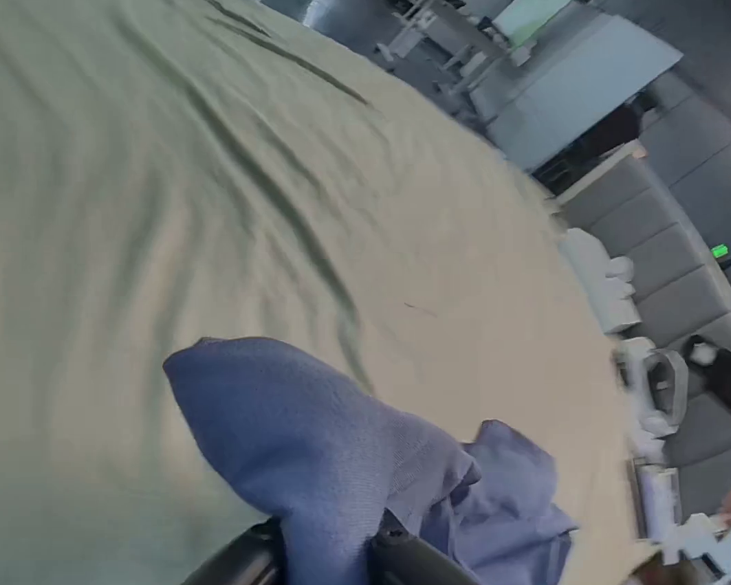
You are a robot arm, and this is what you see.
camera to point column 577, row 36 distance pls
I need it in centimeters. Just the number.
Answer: 290.0
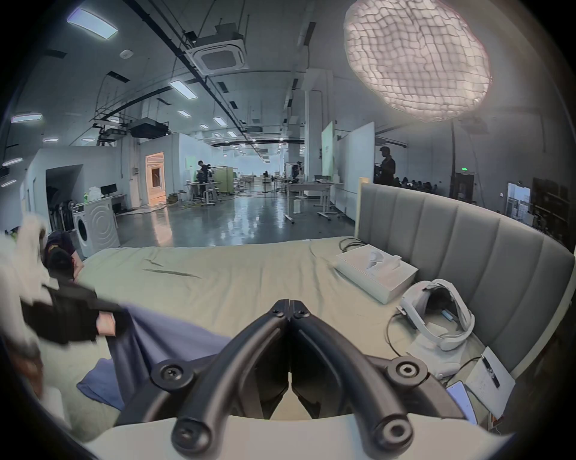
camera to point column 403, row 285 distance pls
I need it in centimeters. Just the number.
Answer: 50.6
